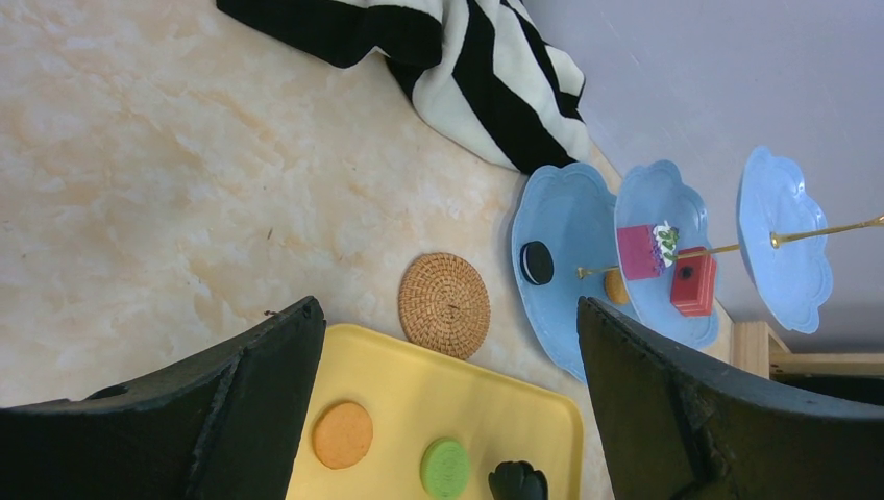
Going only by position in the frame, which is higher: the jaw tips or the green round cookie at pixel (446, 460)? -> The jaw tips.
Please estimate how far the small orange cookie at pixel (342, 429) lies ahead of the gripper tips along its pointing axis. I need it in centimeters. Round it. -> 2 cm.
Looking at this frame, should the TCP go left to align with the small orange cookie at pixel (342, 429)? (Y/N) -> Y.
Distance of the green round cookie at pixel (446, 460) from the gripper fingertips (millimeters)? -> 258 mm.
